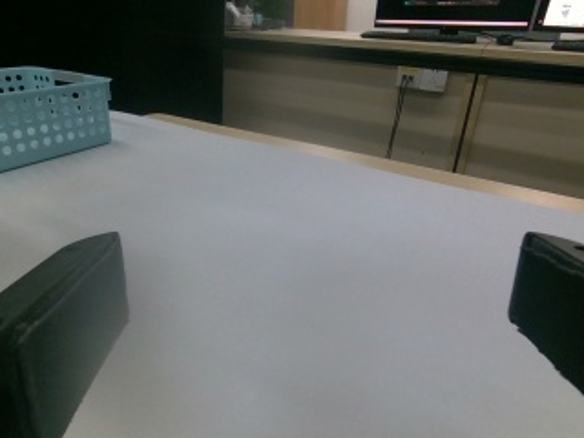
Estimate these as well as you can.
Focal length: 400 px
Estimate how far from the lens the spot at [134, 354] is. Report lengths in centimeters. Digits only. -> 21.1
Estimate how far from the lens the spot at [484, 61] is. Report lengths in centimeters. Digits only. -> 107.9
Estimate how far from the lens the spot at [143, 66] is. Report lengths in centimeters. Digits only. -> 138.6
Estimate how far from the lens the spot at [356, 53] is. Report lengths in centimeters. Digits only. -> 123.7
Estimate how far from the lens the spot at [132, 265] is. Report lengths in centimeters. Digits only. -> 28.4
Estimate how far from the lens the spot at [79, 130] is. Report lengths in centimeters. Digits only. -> 48.9
